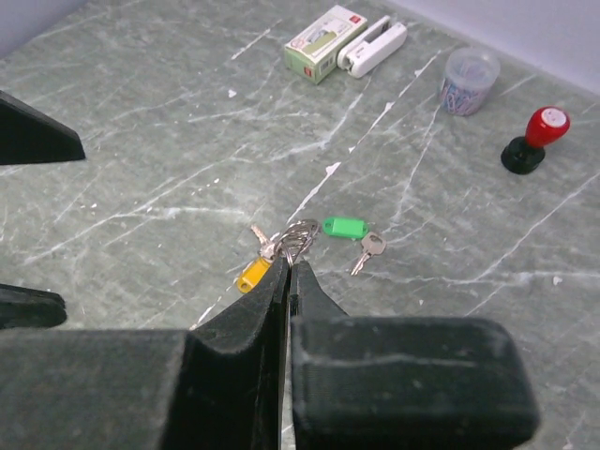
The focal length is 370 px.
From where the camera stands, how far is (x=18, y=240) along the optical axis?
411 millimetres

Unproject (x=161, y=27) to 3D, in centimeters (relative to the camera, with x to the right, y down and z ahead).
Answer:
(-22.1, -29.6, 55.5)

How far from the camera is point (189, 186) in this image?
43.3 centimetres

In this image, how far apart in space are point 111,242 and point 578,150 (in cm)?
55.3

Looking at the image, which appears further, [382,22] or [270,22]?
[270,22]

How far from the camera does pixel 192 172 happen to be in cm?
44.0

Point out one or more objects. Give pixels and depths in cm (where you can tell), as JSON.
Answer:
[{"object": "yellow key", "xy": [253, 274]}, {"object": "green key", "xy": [343, 227], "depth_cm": 39.8}]

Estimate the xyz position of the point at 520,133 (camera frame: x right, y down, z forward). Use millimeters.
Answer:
(262, -109, 448)

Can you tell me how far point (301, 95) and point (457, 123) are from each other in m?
0.202

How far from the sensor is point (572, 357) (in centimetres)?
33.9

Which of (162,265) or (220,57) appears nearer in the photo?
(162,265)

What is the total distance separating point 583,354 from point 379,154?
0.940 feet

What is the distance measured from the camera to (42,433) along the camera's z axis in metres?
0.029

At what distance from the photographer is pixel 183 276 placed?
38.6cm

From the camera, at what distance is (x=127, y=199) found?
429 millimetres

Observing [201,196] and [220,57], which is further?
[220,57]

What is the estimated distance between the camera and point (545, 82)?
0.483m

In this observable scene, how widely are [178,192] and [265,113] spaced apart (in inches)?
5.90
